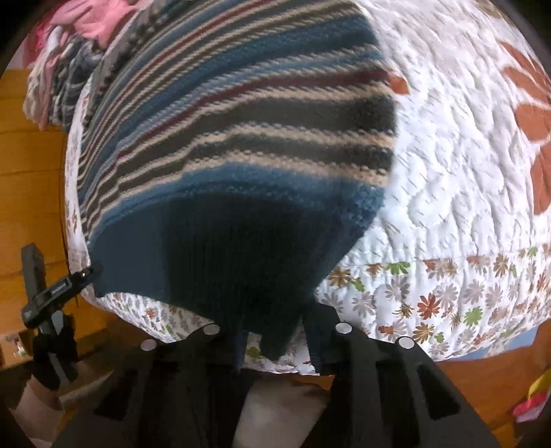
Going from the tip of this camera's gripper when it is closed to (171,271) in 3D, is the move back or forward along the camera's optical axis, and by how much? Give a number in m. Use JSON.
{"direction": "forward", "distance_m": 0.022}

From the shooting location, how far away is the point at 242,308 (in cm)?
12.2

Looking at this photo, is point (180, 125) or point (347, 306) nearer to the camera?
point (347, 306)

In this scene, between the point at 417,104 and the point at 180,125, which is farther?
the point at 180,125

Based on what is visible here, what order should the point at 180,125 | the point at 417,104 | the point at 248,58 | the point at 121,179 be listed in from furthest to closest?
the point at 121,179 → the point at 180,125 → the point at 248,58 → the point at 417,104

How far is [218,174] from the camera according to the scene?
0.122 metres

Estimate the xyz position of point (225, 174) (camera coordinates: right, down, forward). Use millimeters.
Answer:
(-30, -35, 119)

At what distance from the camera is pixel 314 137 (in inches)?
3.80

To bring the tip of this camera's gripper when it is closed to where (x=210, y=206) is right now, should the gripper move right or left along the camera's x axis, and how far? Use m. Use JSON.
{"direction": "left", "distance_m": 0.040}

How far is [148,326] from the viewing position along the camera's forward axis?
187mm

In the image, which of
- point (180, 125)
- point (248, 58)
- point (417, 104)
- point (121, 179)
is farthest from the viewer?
point (121, 179)

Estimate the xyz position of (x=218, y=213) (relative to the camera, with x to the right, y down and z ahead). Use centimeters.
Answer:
(-3.4, -1.2, 12.3)

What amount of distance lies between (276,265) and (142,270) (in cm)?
14.3

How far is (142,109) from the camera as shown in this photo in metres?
0.153

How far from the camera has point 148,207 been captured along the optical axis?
0.517 ft

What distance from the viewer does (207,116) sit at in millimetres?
121

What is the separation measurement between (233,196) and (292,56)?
0.092 metres

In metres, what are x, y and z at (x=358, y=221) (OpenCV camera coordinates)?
(0.039, -0.006, 0.093)

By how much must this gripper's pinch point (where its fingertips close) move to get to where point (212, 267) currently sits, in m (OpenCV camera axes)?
(-0.041, -0.015, 0.000)

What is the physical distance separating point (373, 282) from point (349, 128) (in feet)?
0.247

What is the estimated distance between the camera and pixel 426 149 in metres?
0.073

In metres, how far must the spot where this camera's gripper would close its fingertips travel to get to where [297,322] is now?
0.027

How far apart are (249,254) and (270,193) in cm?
3.5

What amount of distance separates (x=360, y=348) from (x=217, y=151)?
0.126 m

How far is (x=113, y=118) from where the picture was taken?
18.2 centimetres

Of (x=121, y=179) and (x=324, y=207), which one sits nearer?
(x=324, y=207)

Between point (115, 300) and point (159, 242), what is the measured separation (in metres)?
0.170
